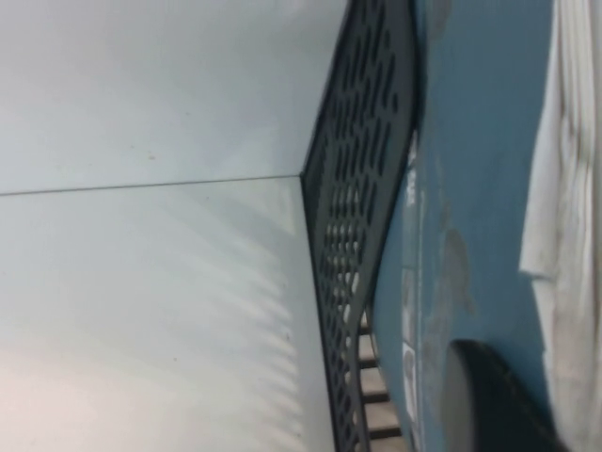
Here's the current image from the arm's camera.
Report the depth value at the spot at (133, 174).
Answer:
Roughly 46.7 centimeters.
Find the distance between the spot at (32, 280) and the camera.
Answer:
Estimated at 43.9 centimeters.
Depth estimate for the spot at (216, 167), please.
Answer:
47.3 centimeters.
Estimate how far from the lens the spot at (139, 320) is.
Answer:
Somewhere near 43.9 centimeters.
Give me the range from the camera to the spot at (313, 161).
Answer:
Approximately 43.3 centimeters.
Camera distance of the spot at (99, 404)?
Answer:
Estimated at 41.6 centimeters.
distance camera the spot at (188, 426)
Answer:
41.9 centimeters or so.
